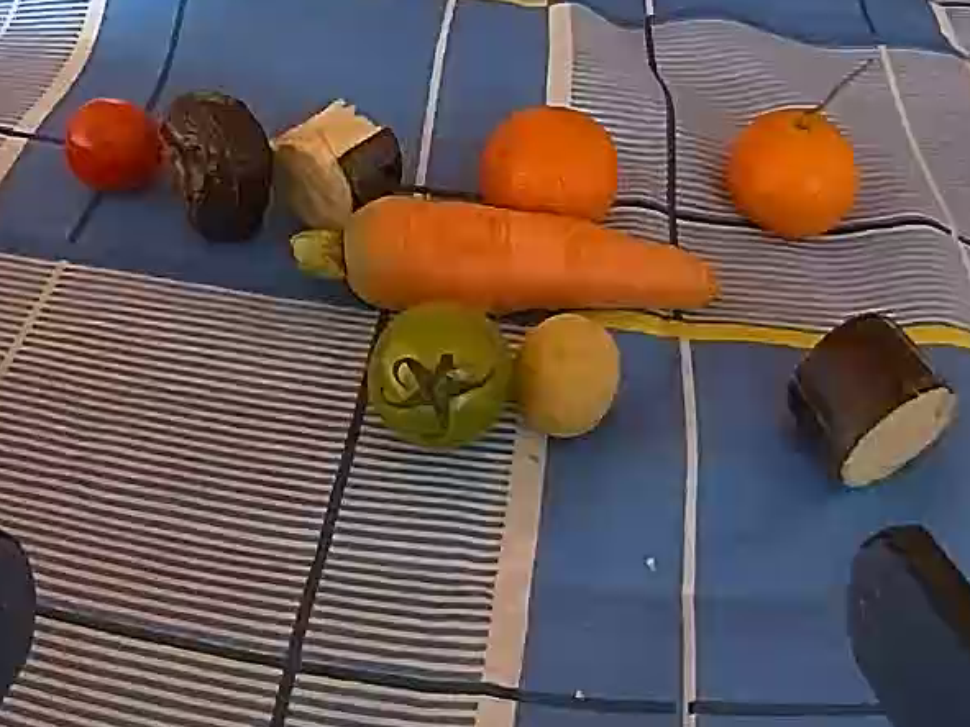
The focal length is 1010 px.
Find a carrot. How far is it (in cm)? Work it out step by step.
Location: (399, 253)
Edge pixels: (296, 250), (706, 262)
Size in the image = √((706 - 296)² + (262 - 250)²) = 410 px
Real size ≈ 10.7 cm
Depth = focal length · real size / size in the image = 1010 · 10.7 / 410 = 26.4 cm
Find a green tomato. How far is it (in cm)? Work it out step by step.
Location: (437, 365)
Edge pixels: (368, 374), (511, 374)
Size in the image = 511 - 368 = 143 px
Real size ≈ 3.1 cm
Depth = focal length · real size / size in the image = 1010 · 3.1 / 143 = 21.9 cm
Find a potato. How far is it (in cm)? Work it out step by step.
Location: (563, 373)
Edge pixels: (567, 314), (567, 435)
Size in the image = 435 - 314 = 121 px
Real size ≈ 2.8 cm
Depth = focal length · real size / size in the image = 1010 · 2.8 / 121 = 23.4 cm
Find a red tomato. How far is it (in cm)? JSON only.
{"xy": [109, 135], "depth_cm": 28.2}
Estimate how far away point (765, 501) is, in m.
0.217
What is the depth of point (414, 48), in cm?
33.6
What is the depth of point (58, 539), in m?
0.202
